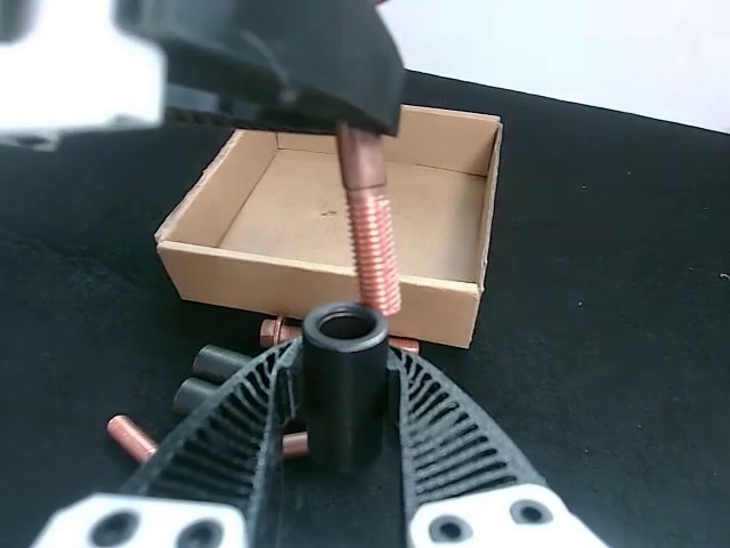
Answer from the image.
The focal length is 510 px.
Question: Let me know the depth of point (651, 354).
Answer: The depth is 25.3 centimetres.

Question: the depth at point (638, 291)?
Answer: It's roughly 28.2 centimetres from the lens.

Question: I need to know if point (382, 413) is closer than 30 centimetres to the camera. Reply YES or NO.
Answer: YES

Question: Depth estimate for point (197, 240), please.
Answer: It's roughly 28.3 centimetres from the lens.

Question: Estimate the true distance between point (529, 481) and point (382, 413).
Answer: 5.0 centimetres

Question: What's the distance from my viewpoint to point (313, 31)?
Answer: Estimated at 7.9 centimetres.

